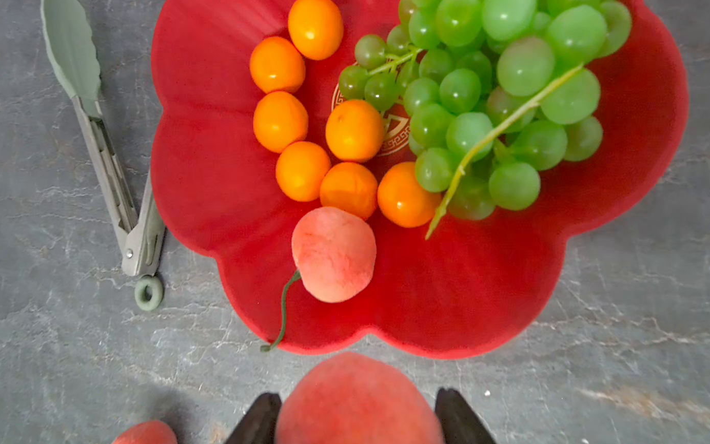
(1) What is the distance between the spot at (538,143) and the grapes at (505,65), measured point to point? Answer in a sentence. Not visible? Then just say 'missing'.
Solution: The actual distance between the spot at (538,143) and the grapes at (505,65) is close to 3.2 cm.
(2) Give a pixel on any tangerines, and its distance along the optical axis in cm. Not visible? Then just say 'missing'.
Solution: (280,120), 19.6 cm
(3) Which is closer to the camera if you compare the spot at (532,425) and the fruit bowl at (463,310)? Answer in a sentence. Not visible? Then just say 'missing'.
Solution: In the comparison between the spot at (532,425) and the fruit bowl at (463,310), the closer to the camera is the fruit bowl at (463,310).
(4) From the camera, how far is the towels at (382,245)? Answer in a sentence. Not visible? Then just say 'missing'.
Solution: missing
